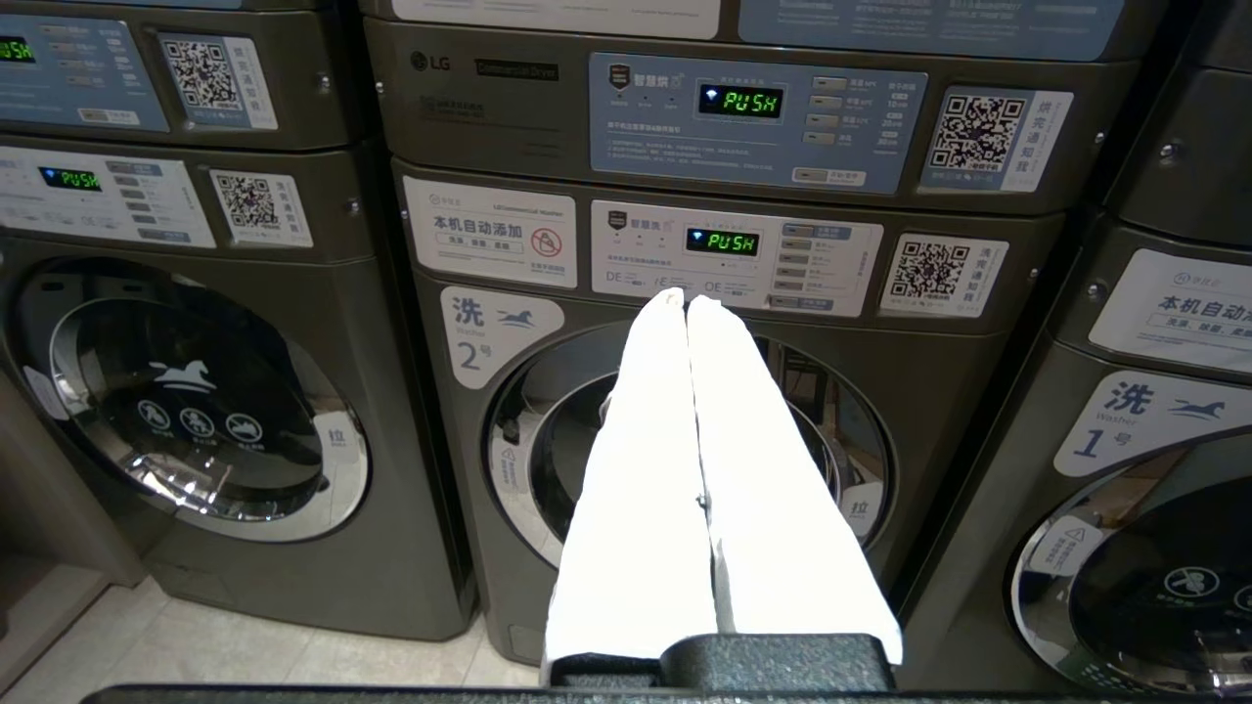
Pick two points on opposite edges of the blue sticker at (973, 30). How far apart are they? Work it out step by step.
Real span ≈ 28.2 cm
Edge pixels: (739, 30), (1112, 30)
Span in pixels = 1112 − 739 = 373 px
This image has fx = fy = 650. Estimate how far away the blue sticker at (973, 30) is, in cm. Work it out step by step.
Depth = focal length × real span ÷ span in pixels = 650 × 28.2 ÷ 373 = 49.1 cm
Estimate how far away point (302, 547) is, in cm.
109.4
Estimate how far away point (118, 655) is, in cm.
122.8
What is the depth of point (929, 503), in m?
0.84
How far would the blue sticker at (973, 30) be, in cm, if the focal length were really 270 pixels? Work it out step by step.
Depth = focal length × real span ÷ span in pixels = 270 × 28.2 ÷ 373 = 20.4 cm
